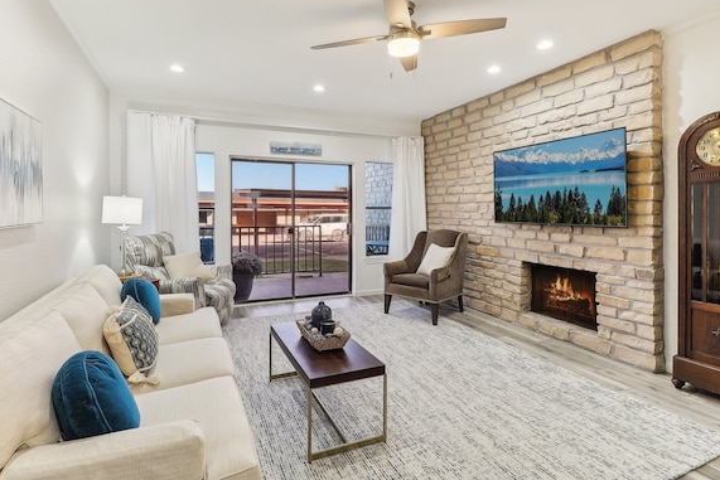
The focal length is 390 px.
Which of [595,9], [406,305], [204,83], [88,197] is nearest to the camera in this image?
[595,9]

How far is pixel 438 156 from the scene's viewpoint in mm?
5658

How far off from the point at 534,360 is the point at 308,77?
3.44 m

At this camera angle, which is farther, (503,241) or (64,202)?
(503,241)

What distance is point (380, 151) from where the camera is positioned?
19.3 feet

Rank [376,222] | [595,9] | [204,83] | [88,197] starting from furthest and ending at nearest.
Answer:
[376,222]
[204,83]
[88,197]
[595,9]

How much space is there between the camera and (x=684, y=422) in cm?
232

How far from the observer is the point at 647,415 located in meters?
2.41

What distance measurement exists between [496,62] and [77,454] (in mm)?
3982

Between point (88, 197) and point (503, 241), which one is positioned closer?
point (88, 197)

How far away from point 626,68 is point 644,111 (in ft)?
1.38

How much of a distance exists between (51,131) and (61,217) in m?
0.58

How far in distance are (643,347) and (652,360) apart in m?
0.11

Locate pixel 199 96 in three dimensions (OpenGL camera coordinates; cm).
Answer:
(-193, 173, -469)

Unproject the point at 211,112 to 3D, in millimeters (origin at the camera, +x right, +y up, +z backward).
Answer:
(-1846, 1584, -4839)

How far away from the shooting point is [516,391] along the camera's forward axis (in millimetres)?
2731

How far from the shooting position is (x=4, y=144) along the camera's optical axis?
1814 mm

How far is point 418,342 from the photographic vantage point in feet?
12.3

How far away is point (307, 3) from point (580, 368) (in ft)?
11.2

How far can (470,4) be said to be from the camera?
262 cm

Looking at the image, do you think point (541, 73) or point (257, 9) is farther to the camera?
point (541, 73)

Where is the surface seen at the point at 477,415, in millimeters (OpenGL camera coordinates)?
(724, -1079, -2425)

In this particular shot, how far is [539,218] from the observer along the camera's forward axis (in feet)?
13.1
